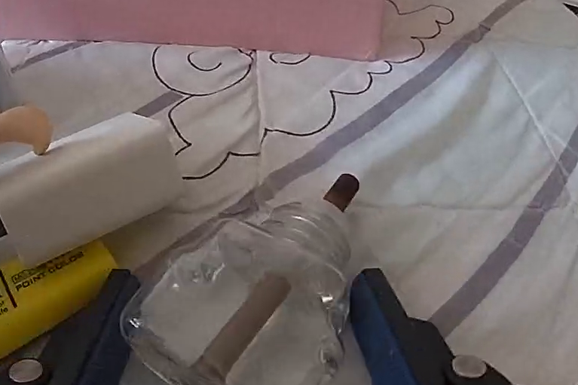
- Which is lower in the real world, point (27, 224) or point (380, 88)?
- Point (380, 88)
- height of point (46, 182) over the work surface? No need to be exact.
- ~3cm
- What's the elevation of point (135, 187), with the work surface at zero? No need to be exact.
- ~2cm
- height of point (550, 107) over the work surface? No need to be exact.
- ~0cm
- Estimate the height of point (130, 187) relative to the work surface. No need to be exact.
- ~2cm
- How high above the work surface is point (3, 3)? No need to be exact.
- ~2cm
